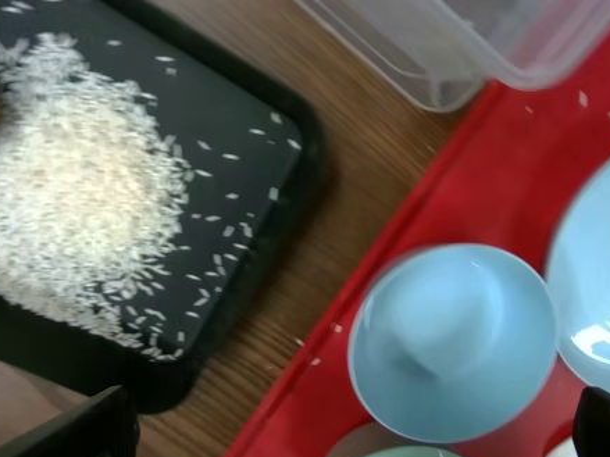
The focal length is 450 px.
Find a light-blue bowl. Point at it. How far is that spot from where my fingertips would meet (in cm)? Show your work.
Where the fingertips would meet: pixel (354, 411), depth ≈ 9.5 cm
Light-blue bowl: pixel (452, 342), depth ≈ 29.7 cm
Forward = object depth − fingertip depth = 29.7 − 9.5 = 20.2 cm
Right of the fingertips ≈ 6.2 cm
Down from the fingertips ≈ 2.6 cm
Total distance = √(forward² + right² + down²) = √(20.2² + 6.2² + 2.6²) = 21.3 cm
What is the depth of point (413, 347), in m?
0.293
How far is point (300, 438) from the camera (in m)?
0.300
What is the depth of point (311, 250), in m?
0.271
